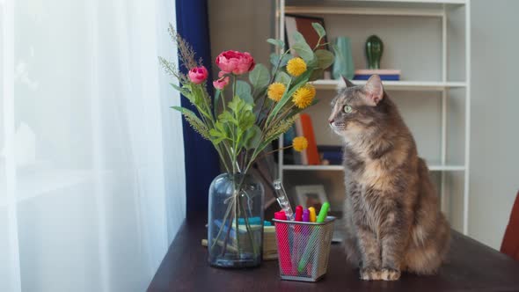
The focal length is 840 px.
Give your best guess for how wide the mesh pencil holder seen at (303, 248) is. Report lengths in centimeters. about 10.4 cm
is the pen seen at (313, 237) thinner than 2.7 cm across yes
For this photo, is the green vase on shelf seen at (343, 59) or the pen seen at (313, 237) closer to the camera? the pen
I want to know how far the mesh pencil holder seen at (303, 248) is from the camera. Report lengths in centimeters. about 163.6 cm
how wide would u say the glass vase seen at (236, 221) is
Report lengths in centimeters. about 11.3 cm
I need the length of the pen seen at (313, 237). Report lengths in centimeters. about 14.9 cm
